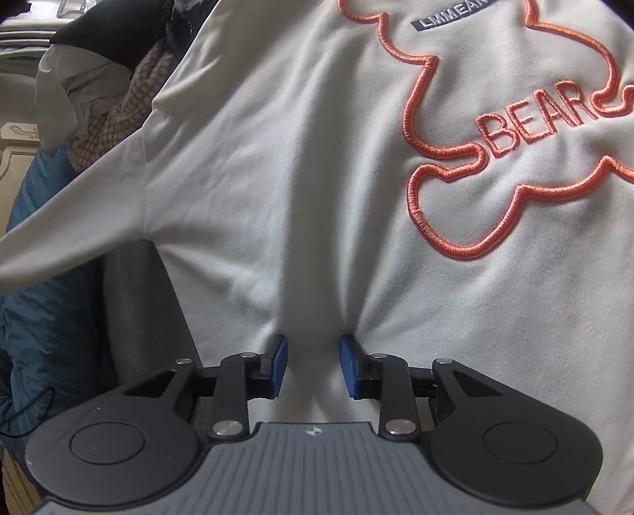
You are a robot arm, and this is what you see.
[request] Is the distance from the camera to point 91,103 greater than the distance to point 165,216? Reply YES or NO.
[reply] YES.
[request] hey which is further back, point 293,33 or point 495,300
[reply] Point 293,33.
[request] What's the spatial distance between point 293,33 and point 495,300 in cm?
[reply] 17.2 centimeters.
